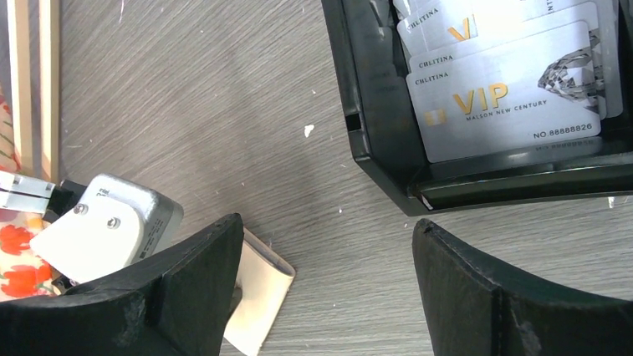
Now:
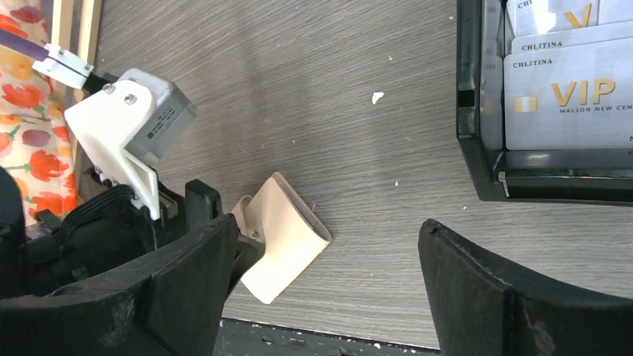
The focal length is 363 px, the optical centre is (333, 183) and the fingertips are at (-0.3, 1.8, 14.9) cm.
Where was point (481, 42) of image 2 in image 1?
[356, 67]
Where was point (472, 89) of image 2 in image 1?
[356, 112]
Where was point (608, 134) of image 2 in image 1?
[513, 134]
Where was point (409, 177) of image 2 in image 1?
[350, 203]
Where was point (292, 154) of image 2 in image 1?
[244, 196]
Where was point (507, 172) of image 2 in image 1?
[420, 186]
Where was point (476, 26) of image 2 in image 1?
[348, 54]
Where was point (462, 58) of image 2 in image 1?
[342, 84]
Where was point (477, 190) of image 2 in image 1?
[401, 208]
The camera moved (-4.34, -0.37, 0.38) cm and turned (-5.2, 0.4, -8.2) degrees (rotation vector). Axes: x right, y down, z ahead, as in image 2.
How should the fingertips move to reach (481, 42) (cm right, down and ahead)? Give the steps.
Match in image 1: (356, 67)
Lens distortion: small
Without the rotation = (356, 67) rotated by (5.2, -0.4, 8.2) degrees = (373, 34)
Shift in x = 373 - 481 = -108 px
Pixels from centre = 373 - 333 = 40 px
Depth = (focal length * move right - pixels from centre * move ahead) / shift = (363 * (-4.34) - 40 * 0.38) / (-108) = (-1575.42 - 15.2) / (-108) = -1590.62 / (-108) = 14.7 cm
Right of the camera = (x - centre x) * depth / focal length = (481 - 333) * 14.7 / 363 = 6.0 cm
Down from the camera = (y - centre y) * depth / focal length = (42 - 183) * 14.7 / 363 = -5.7 cm
Offset = (right, down, depth) - fingertips = (6.0, -5.7, 14.7) - (-0.3, 1.8, 14.9) = (6.3, -7.5, -0.2) cm
If I closed now, would that point be between the fingertips? no
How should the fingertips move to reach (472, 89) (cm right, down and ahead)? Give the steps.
Match in image 1: (356, 112)
Lens distortion: small
Without the rotation = (356, 112) rotated by (5.2, -0.4, 8.2) degrees = (366, 81)
Shift in x = 366 - 472 = -106 px
Pixels from centre = 366 - 333 = 33 px
Depth = (focal length * move right - pixels from centre * move ahead) / shift = (363 * (-4.34) - 33 * 0.38) / (-106) = (-1575.42 - 12.54) / (-106) = -1587.96 / (-106) = 15.0 cm
Right of the camera = (x - centre x) * depth / focal length = (472 - 333) * 15.0 / 363 = 5.7 cm
Down from the camera = (y - centre y) * depth / focal length = (89 - 183) * 15.0 / 363 = -3.9 cm
Offset = (right, down, depth) - fingertips = (5.7, -3.9, 15.0) - (-0.3, 1.8, 14.9) = (6.0, -5.7, 0.1) cm
If I closed now, would that point be between the fingertips? no
